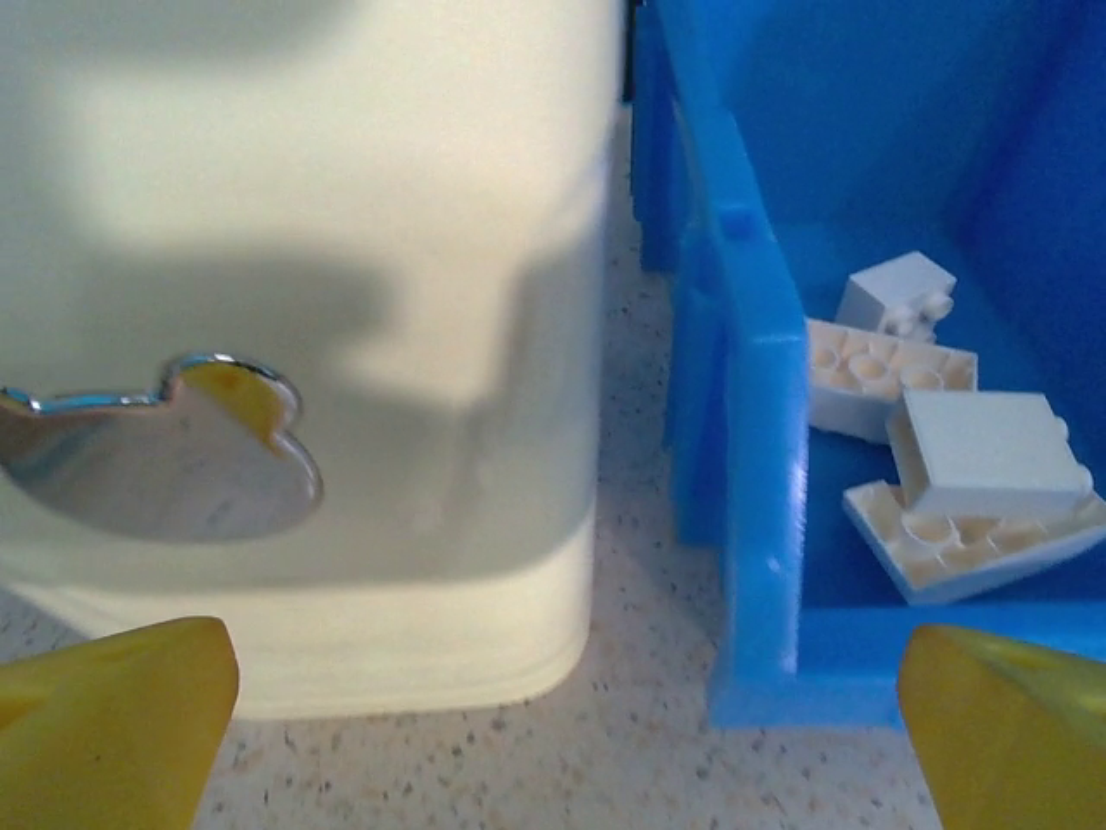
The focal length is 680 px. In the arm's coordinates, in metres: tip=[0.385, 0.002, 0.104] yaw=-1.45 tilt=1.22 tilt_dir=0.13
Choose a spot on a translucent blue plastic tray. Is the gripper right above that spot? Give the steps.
Translucent blue plastic tray: at (819, 139)
Spot straight below the gripper: (576, 817)
Gap right in the picture ≈ 0.107 m
Gap up in the picture ≈ 0.241 m
Picture right, in the arm's axes = (cos(yaw), sin(yaw)) = (cos(-1.45), sin(-1.45)) = (0.121, -0.993)
Picture up, in the arm's axes = (-sin(yaw), cos(yaw)) = (0.993, 0.121)
Move = gap right * picture right + gap up * picture up = 0.107 * (0.121, -0.993) + 0.241 * (0.993, 0.121) = (0.252, -0.077) m
Goal = tip + move = (0.385, 0.002) + (0.252, -0.077) = (0.637, -0.075) m
Length of the move = sqrt(0.252^2 + (-0.077)^2) = 0.264 m
Lined up (within 0.02 m)? 0.264 >= 0.02, so no
